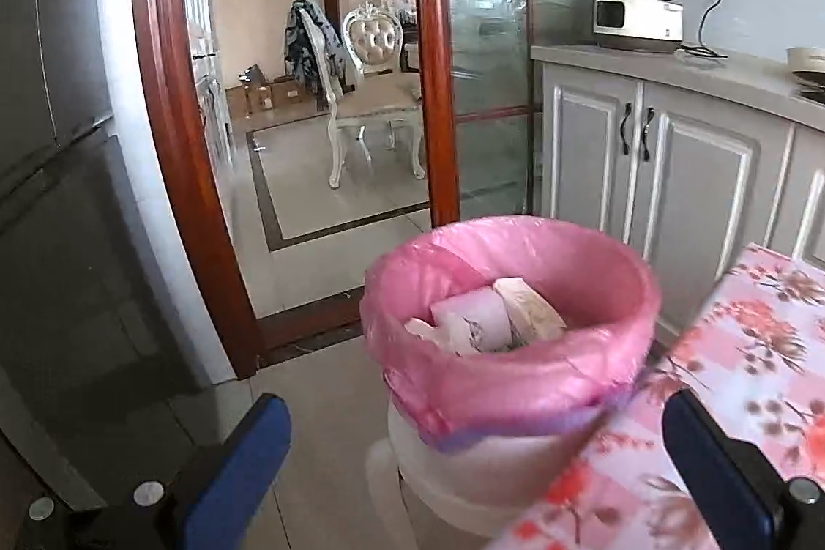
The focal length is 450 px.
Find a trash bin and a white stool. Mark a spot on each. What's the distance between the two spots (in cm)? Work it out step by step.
Trash bin: pixel (537, 389), depth ≈ 30.2 cm
White stool: pixel (480, 488), depth ≈ 39.1 cm
Gap in the image plane ≈ 12.9 cm
Depth gap = 39.1 − 30.2 = 8.9 cm
Straight-line distance = √(gap in the image plane² + depth gap²) = √(12.9² + 8.9²) = 15.7 cm
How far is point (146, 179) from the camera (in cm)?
83.3
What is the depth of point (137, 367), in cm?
60.9
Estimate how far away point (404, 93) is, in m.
2.644
